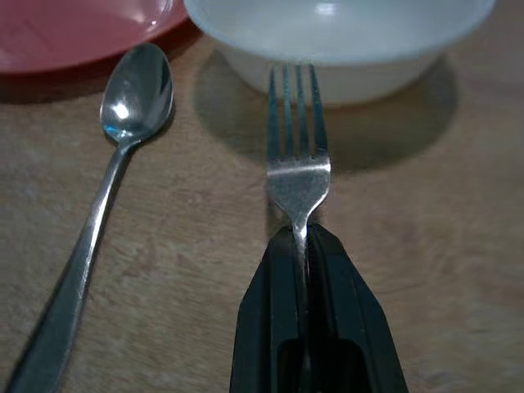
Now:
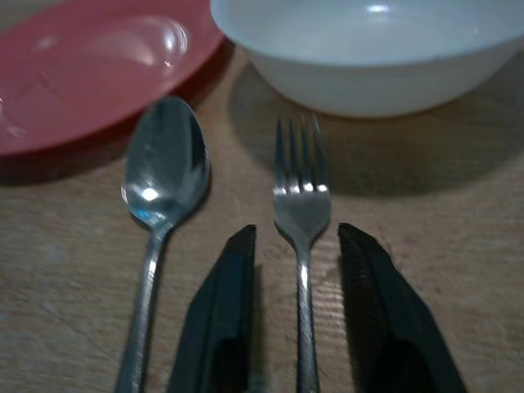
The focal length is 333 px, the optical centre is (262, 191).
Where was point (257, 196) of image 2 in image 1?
[207, 129]
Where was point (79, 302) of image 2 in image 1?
[54, 191]
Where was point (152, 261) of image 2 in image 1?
[116, 167]
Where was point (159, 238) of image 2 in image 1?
[124, 152]
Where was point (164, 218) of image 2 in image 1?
[130, 135]
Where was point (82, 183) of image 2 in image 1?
[65, 108]
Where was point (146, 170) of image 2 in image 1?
[120, 98]
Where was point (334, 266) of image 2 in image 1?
[255, 181]
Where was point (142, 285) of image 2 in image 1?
[104, 183]
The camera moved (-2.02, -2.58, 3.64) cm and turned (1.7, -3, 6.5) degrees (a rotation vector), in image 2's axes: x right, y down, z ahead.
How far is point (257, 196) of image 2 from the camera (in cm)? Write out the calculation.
Match in image 1: (207, 129)
Lens distortion: small
Without the rotation = (207, 129) rotated by (-1.7, 3, -6.5) degrees = (219, 145)
Shift in y = 145 - 196 = -51 px
Pixels from centre = 145 - 191 = -46 px
Depth = (focal length * move down - pixels from centre * move ahead) / shift = (333 * (-2.58) - (-46) * 3.64) / (-51) = (-859.14 - (-167.44)) / (-51) = -691.7 / (-51) = 13.6 cm
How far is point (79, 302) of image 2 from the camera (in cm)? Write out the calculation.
Match in image 1: (54, 191)
Lens distortion: small
Without the rotation = (54, 191) rotated by (-1.7, 3, -6.5) degrees = (79, 223)
Shift in y = 223 - 302 = -79 px
Pixels from centre = 223 - 191 = 32 px
Depth = (focal length * move down - pixels from centre * move ahead) / shift = (333 * (-2.58) - 32 * 3.64) / (-79) = (-859.14 - 116.48) / (-79) = -975.62 / (-79) = 12.3 cm
